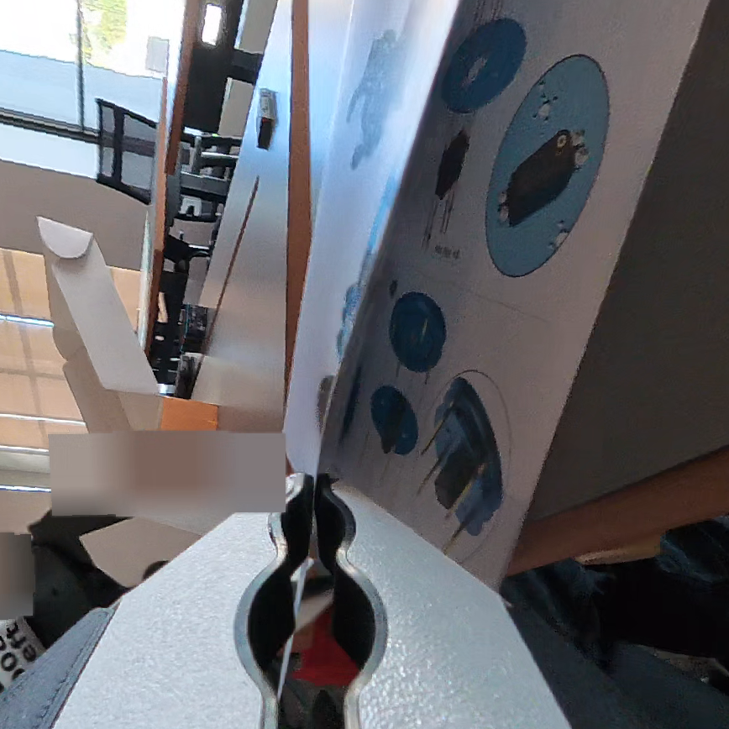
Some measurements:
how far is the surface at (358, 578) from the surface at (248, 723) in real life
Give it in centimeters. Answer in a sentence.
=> The direct distance between the surface at (248, 723) and the surface at (358, 578) works out to 3.1 cm.
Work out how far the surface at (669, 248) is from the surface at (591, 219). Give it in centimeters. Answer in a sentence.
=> distance from the surface at (669, 248) to the surface at (591, 219) is roughly 2.1 cm
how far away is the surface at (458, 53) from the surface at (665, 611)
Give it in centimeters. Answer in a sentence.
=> Going straight from the surface at (665, 611) to the surface at (458, 53) covers 63.5 cm.
